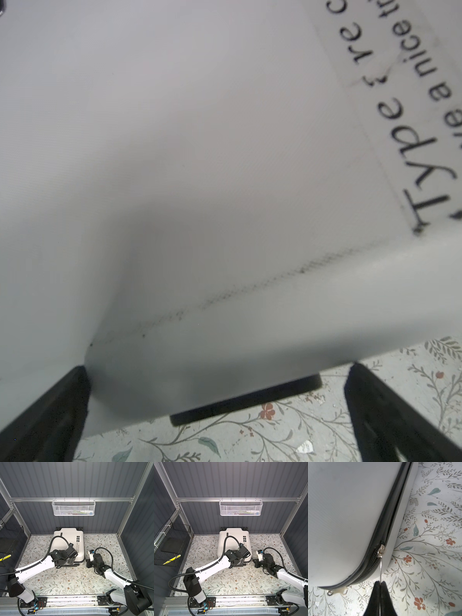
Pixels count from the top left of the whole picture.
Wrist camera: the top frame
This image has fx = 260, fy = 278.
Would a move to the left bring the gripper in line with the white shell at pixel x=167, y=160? yes
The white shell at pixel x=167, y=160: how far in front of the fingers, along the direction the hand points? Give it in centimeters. 3.6 cm
